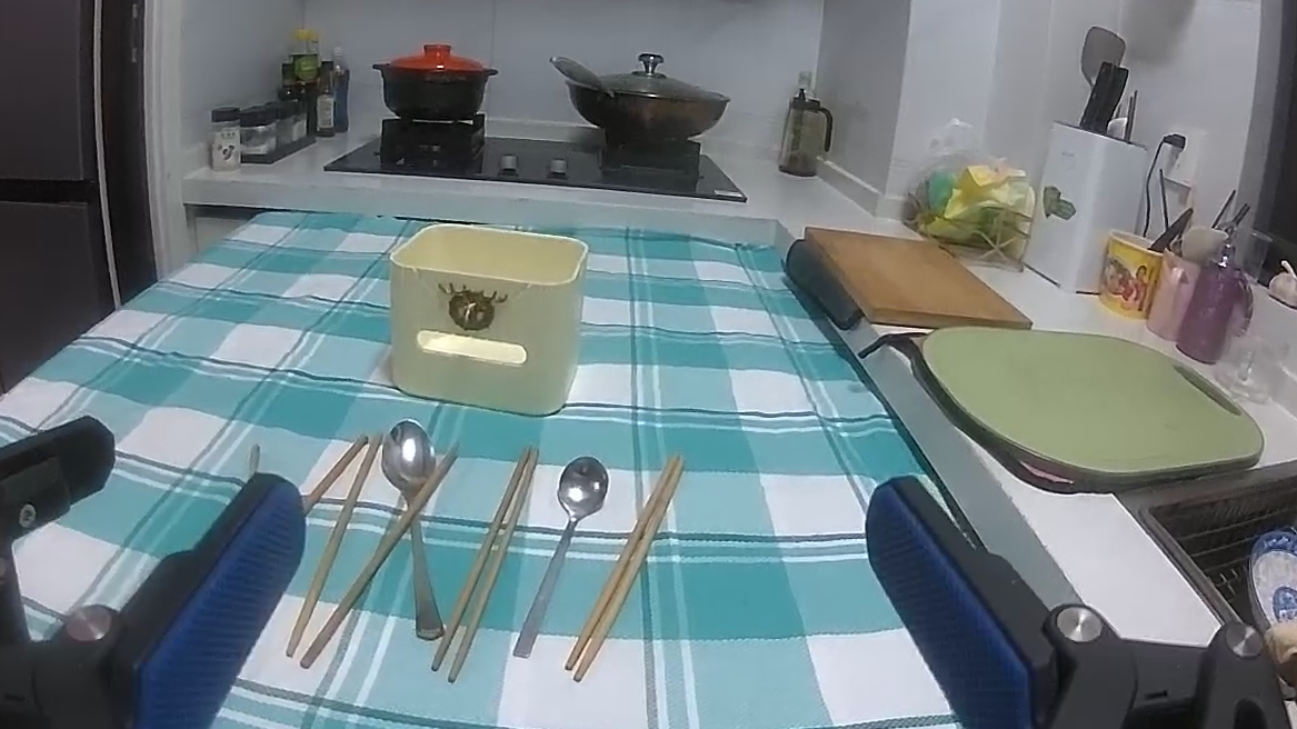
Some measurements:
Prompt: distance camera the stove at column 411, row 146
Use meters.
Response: Around 1.264m.

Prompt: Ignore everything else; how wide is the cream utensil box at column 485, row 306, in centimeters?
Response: Maybe 16.0cm.

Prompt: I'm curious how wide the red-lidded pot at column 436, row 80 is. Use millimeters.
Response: Roughly 200mm.

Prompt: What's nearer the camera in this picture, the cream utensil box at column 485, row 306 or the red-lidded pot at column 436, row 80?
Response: It looks like the cream utensil box is nearer.

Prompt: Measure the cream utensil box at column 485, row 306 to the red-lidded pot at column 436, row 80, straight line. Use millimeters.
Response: Looks like 798mm.

